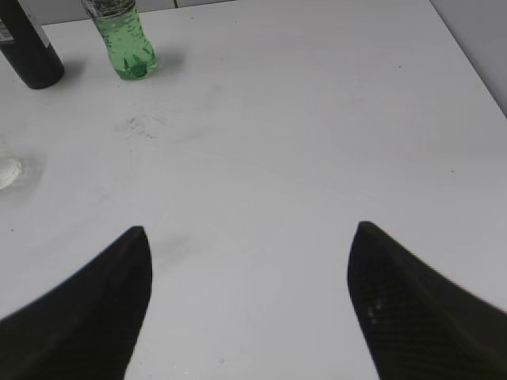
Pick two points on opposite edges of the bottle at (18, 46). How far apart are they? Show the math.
Actual size ≈ 5.8 cm
Edge pixels: (5, 55), (43, 31)
Size in pixels = √((43 − 5)² + (55 − 31)²) = 45 px
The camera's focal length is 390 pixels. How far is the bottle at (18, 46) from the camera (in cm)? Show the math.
Depth = focal length × actual size ÷ size in pixels = 390 × 5.8 ÷ 45 = 50.3 cm
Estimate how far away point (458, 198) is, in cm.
38.0
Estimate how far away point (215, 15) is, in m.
0.624
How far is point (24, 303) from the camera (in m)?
0.357
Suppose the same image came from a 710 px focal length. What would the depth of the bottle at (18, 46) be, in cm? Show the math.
Depth = focal length × actual size ÷ size in pixels = 710 × 5.8 ÷ 45 = 91.5 cm
